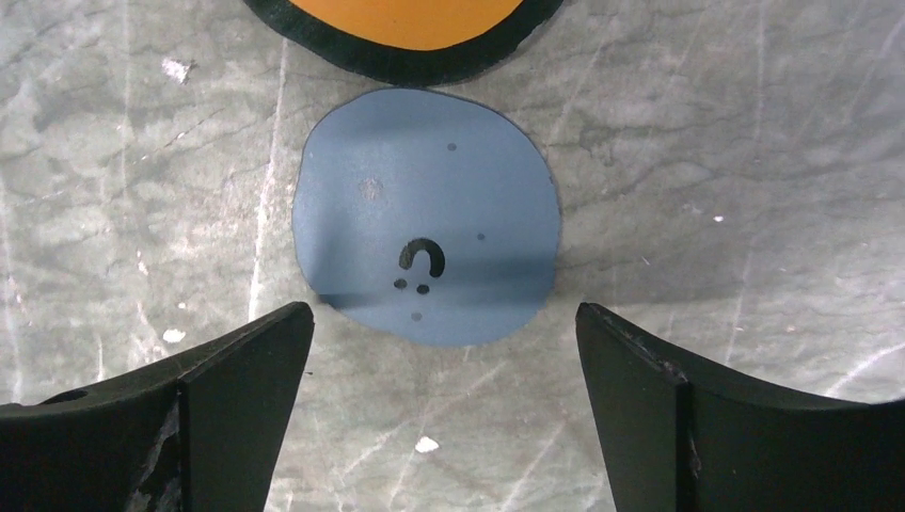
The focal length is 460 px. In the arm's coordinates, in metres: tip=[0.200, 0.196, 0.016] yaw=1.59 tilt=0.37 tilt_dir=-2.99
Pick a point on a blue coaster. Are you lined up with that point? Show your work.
Blue coaster: at (425, 210)
Where the gripper would land: (445, 297)
Offset right in the image ≈ -0.005 m
Offset up in the image ≈ 0.031 m
Image right, in the arm's axes = (cos(yaw), sin(yaw)) = (cos(1.59), sin(1.59)) = (-0.019, 1.000)
Image up, in the arm's axes = (-sin(yaw), cos(yaw)) = (-1.000, -0.019)
Move = offset right × image right + offset up × image up = -0.005 × (-0.019, 1.000) + 0.031 × (-1.000, -0.019) = (-0.031, -0.006) m
Target = tip + move = (0.200, 0.196) + (-0.031, -0.006) = (0.169, 0.190) m
Distance to move = √((-0.031)² + (-0.006)²) = 0.032 m
Lined up (within 0.02 m)? 0.032 ≥ 0.02, so no
